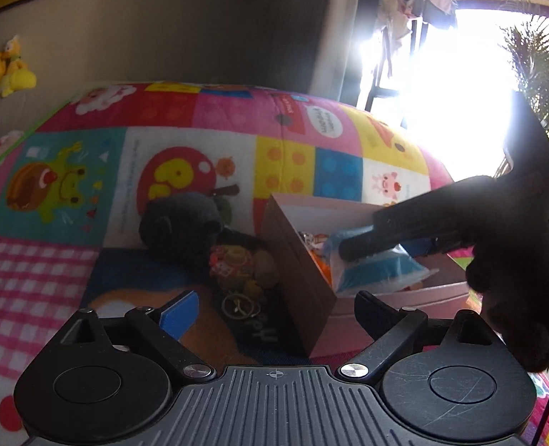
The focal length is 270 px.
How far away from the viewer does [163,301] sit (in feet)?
0.742

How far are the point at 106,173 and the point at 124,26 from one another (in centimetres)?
100.9

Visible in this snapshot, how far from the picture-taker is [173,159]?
353 millimetres

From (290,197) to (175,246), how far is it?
0.161 metres

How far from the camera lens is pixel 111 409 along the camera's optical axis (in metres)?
0.039

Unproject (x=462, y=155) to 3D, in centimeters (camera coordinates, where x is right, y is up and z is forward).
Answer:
(149.4, 55.1, 169.6)

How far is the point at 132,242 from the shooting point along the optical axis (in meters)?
0.292

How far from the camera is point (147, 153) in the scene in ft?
1.124

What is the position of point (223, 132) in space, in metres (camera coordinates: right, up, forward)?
(-0.076, 0.135, 0.379)

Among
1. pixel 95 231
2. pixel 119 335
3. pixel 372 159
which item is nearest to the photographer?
pixel 119 335

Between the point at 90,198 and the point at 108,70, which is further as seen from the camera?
the point at 108,70

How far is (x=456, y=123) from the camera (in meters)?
1.730

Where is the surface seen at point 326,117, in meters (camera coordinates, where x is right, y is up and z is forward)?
(0.096, 0.196, 0.464)

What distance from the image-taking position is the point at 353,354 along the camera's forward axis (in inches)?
8.22

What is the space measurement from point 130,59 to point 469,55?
2.475 meters

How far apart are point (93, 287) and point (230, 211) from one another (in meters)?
0.212

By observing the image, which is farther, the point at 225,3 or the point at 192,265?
the point at 225,3

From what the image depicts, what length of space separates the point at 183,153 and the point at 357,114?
376mm

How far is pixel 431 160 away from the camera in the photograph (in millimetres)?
554

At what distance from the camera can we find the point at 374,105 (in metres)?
2.878

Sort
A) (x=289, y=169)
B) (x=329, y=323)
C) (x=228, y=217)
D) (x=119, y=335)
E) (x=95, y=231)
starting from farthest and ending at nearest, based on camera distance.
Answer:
(x=289, y=169) → (x=228, y=217) → (x=95, y=231) → (x=329, y=323) → (x=119, y=335)

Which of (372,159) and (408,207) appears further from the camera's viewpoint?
(372,159)

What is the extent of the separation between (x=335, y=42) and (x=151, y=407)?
0.775 metres
